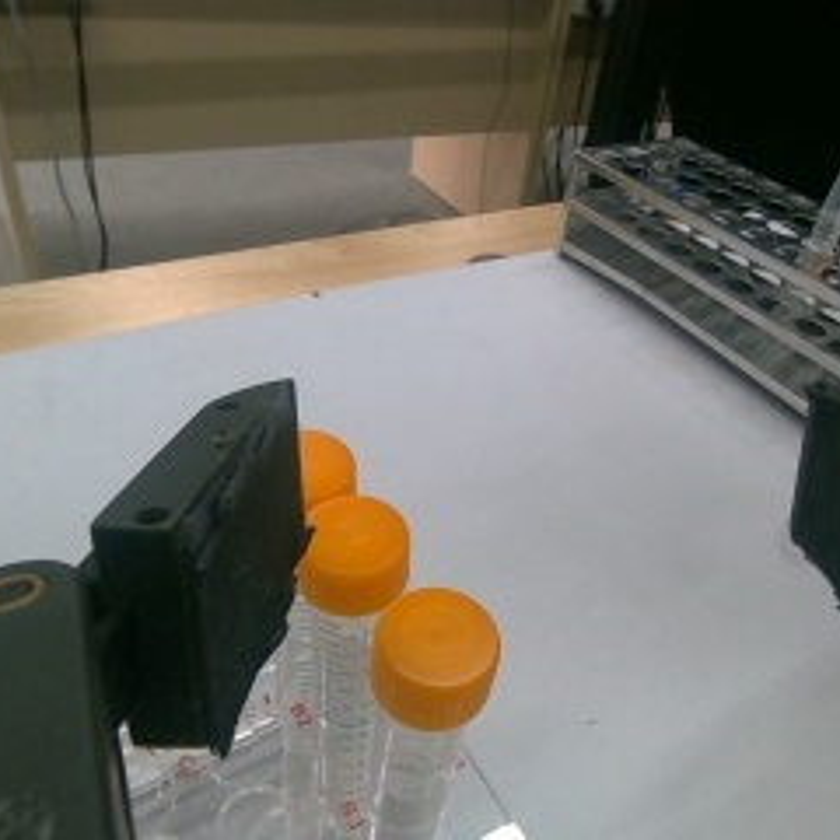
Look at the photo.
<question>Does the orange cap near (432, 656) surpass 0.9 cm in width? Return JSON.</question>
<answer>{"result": true}</answer>
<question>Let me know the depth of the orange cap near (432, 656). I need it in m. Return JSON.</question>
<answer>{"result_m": 0.120}</answer>
